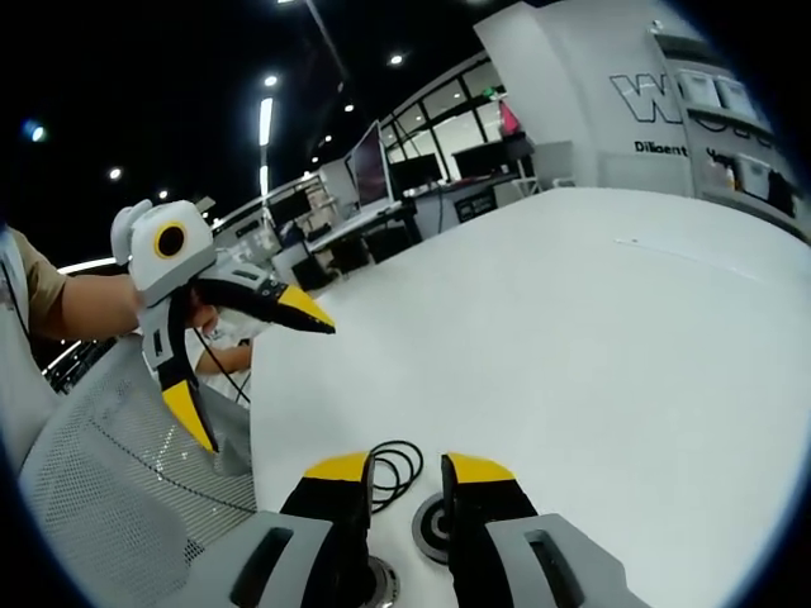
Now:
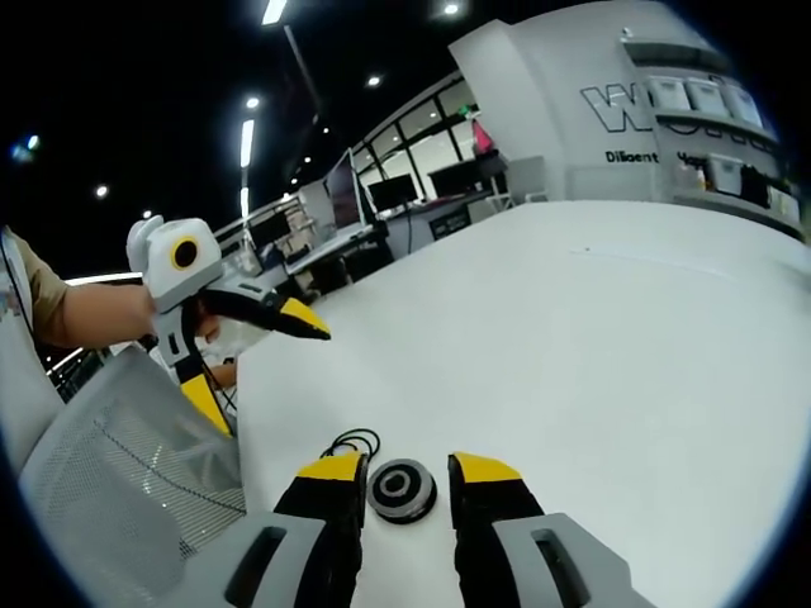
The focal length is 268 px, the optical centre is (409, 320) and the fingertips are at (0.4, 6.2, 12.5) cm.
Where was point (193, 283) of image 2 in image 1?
[181, 272]
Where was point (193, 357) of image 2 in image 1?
[176, 359]
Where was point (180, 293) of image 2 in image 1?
[168, 284]
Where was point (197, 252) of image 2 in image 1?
[184, 239]
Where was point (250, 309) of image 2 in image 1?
[245, 299]
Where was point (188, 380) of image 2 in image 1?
[169, 387]
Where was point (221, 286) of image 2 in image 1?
[213, 274]
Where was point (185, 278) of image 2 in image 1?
[172, 267]
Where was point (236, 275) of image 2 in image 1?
[230, 261]
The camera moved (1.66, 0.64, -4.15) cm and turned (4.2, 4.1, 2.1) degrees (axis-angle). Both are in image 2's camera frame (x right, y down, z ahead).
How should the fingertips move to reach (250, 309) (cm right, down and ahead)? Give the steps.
Match in image 1: (245, 299)
Lens distortion: too large to triangulate
Estimated depth ≈ 20.6 cm
Right of the camera ≈ -14.0 cm
Down from the camera ≈ -1.0 cm
Offset = (right, down, depth) - fingertips = (-14.0, -1.0, 20.6) - (0.4, 6.2, 12.5) = (-14.4, -7.2, 8.1) cm
Between the fingers? no
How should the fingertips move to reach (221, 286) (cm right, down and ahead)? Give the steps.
Match in image 1: (213, 274)
Lens distortion: too large to triangulate
Estimated depth ≈ 20.0 cm
Right of the camera ≈ -17.2 cm
Down from the camera ≈ -3.1 cm
Offset = (right, down, depth) - fingertips = (-17.2, -3.1, 20.0) - (0.4, 6.2, 12.5) = (-17.6, -9.3, 7.5) cm
Between the fingers? no
